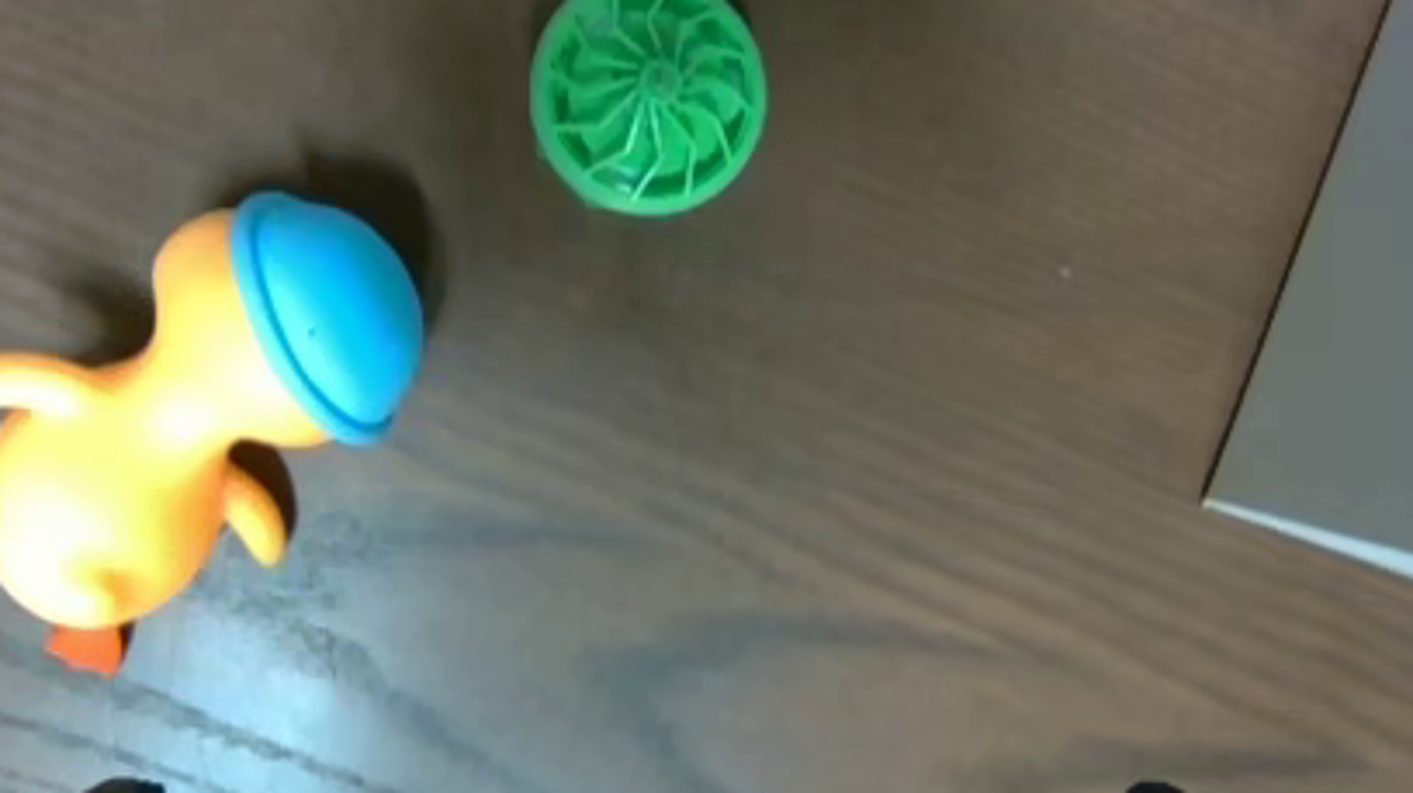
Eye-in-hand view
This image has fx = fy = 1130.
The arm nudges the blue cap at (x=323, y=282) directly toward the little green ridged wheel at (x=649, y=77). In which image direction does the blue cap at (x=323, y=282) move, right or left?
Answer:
Right.
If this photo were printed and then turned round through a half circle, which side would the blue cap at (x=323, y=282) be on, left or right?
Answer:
Right.
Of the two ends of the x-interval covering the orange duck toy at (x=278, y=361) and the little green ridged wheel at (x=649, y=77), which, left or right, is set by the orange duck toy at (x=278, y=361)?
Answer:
Left.
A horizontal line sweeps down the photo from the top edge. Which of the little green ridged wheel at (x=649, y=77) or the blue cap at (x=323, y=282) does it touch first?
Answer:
The little green ridged wheel.
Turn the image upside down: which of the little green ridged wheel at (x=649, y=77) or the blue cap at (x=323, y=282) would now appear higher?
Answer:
The blue cap.
